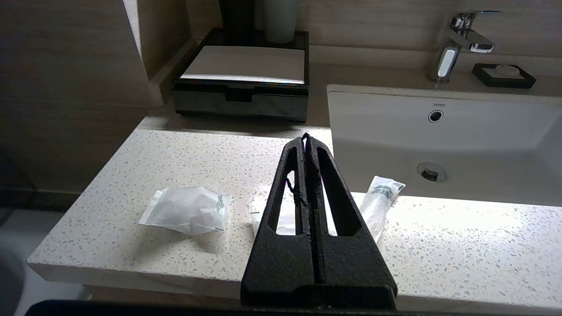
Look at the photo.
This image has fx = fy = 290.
Q: How far is the small black dish at (504,74) away from the tap at (457,39)? (Unit: centimetres) Number only.
A: 17
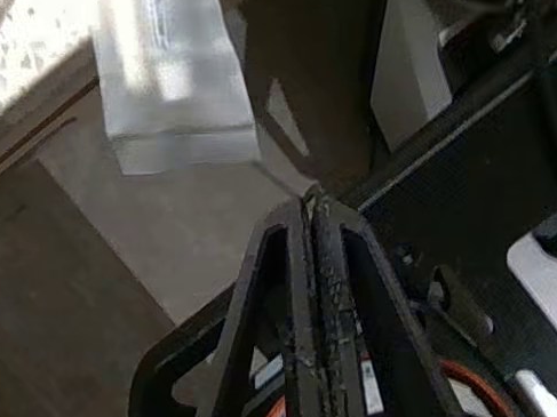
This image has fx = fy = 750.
Q: How far is the slim wrapped stick at (168,35) away from the point at (33,41)? (Unit: centimetres) Number only.
A: 4
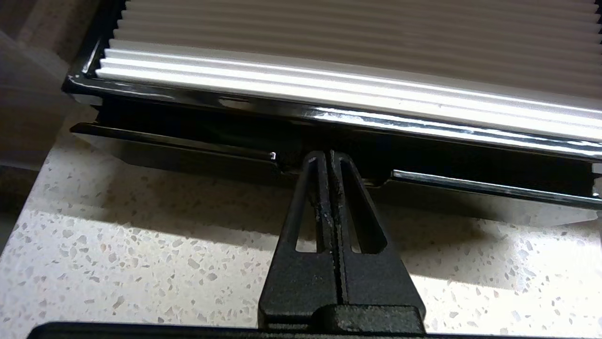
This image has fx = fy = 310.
Q: How far is the point at (256,183) away from the shallow black drawer at (178,153)? (Unit: centimetres) Number only.
A: 4
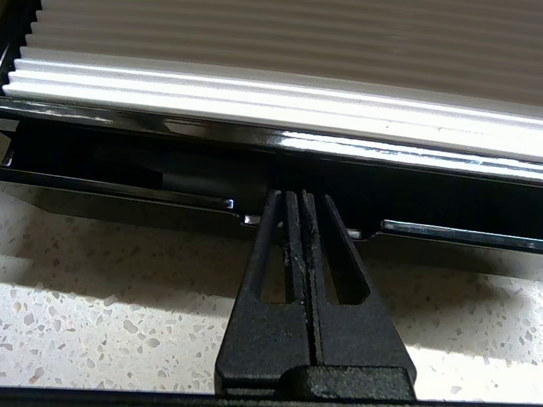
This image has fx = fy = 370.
Q: How far is the point at (357,272) away from the point at (63,319)? (Unit: centimetres) Number only.
A: 12
